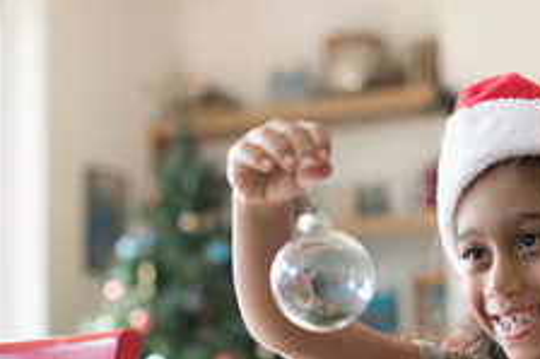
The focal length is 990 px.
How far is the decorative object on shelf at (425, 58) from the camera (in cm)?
507.4
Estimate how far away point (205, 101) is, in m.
5.49
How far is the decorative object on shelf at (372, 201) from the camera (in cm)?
527.0
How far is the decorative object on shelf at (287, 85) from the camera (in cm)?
532.4
